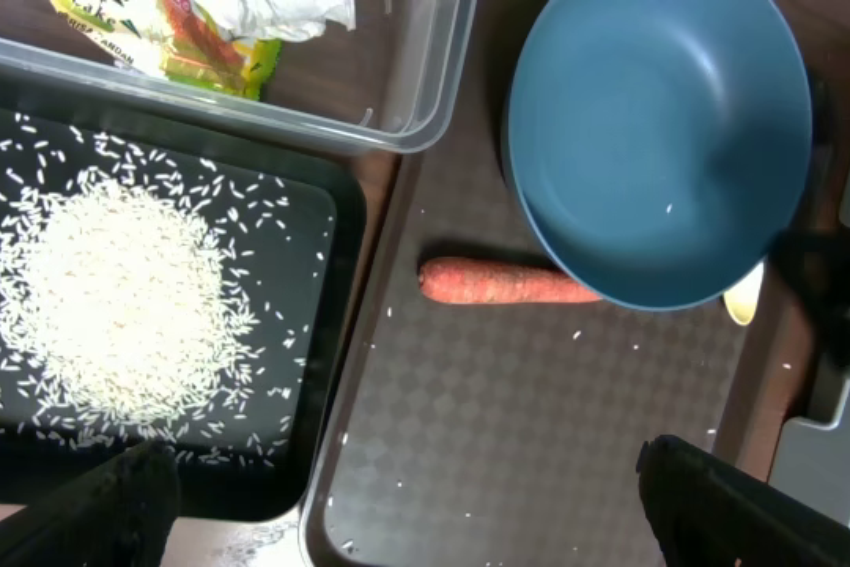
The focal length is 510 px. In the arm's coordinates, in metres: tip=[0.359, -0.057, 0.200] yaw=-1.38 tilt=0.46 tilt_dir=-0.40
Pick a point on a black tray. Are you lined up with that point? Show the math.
Black tray: at (11, 470)
Where the gripper would land: (306, 314)
Error right in the picture ≈ -0.148 m
Error up in the picture ≈ -0.074 m
Picture right, in the arm's axes = (cos(yaw), sin(yaw)) = (cos(-1.38), sin(-1.38)) = (0.190, -0.982)
Picture up, in the arm's axes = (-sin(yaw), cos(yaw)) = (0.982, 0.190)
Move = error right * picture right + error up * picture up = -0.148 * (0.190, -0.982) + (-0.074) * (0.982, 0.190) = (-0.101, 0.131) m
Target = tip + move = (0.359, -0.057) + (-0.101, 0.131) = (0.258, 0.074) m
Distance to move = sqrt((-0.101)^2 + 0.131^2) = 0.165 m
Lined up (within 0.02 m)? 0.165 >= 0.02, so no
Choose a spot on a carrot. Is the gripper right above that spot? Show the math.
Carrot: at (458, 281)
Where the gripper would land: (306, 314)
Error right in the picture ≈ 0.081 m
Error up in the picture ≈ 0.021 m
Picture right, in the arm's axes = (cos(yaw), sin(yaw)) = (cos(-1.38), sin(-1.38)) = (0.190, -0.982)
Picture up, in the arm's axes = (-sin(yaw), cos(yaw)) = (0.982, 0.190)
Move = error right * picture right + error up * picture up = 0.081 * (0.190, -0.982) + 0.021 * (0.982, 0.190) = (0.036, -0.076) m
Target = tip + move = (0.359, -0.057) + (0.036, -0.076) = (0.395, -0.133) m
Distance to move = sqrt(0.036^2 + (-0.076)^2) = 0.084 m
Lined up (within 0.02 m)? 0.084 >= 0.02, so no
